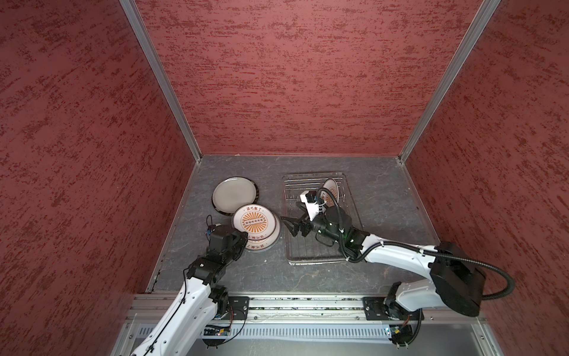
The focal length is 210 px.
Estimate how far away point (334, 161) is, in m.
1.234
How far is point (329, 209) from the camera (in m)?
0.625
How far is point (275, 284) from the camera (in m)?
0.808
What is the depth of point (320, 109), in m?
1.043
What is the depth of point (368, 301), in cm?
76.2
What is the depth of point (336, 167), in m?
1.207
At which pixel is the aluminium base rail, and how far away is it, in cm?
(301, 313), 74.5 cm
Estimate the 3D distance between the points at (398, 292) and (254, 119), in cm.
92.7
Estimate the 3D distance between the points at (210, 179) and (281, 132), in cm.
45.3
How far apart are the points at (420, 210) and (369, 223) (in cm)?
29.4
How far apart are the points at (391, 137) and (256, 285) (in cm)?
100.7
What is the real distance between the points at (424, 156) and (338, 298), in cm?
82.3
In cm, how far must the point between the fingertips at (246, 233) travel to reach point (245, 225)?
3.3
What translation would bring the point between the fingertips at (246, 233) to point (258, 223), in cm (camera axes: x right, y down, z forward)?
4.0, -2.6, 4.9
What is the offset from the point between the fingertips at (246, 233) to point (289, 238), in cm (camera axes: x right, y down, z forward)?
16.9, 3.9, 6.2
